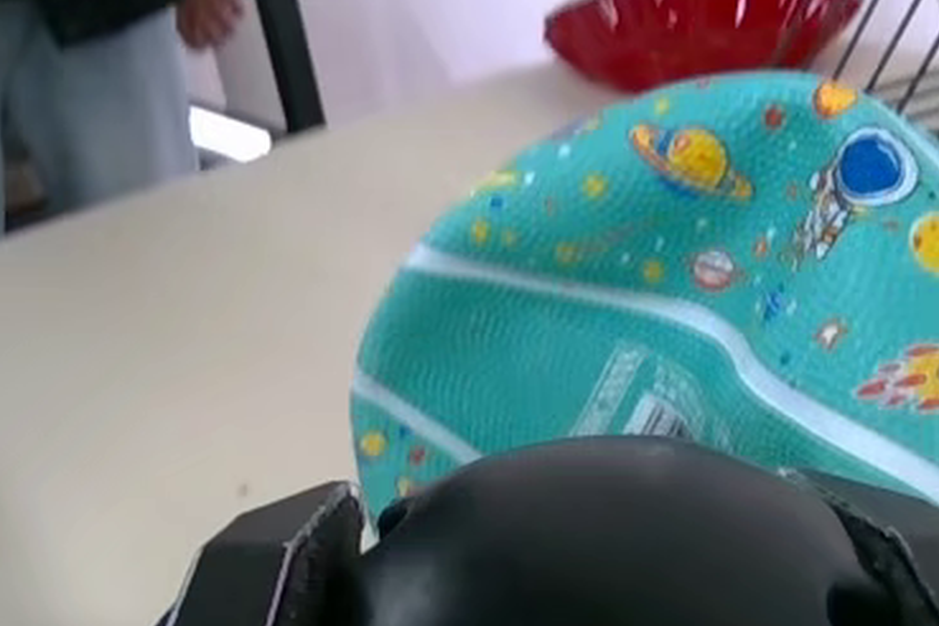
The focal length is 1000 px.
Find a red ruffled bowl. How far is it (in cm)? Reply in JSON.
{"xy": [688, 24], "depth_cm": 82.4}
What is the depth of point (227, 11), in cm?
109.7
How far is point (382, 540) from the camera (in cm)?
7.8
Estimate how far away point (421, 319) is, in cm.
23.7
